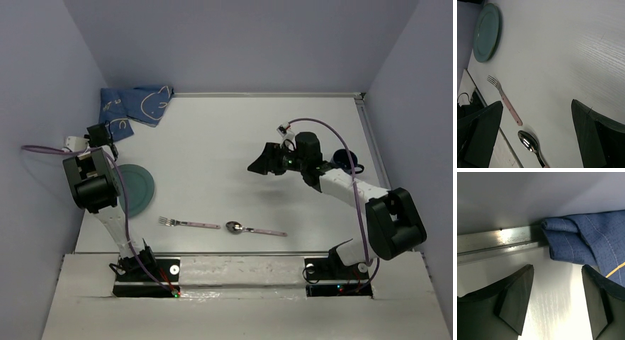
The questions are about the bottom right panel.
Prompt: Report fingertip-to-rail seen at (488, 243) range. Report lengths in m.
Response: 0.080

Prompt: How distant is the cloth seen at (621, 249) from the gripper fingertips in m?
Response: 0.077

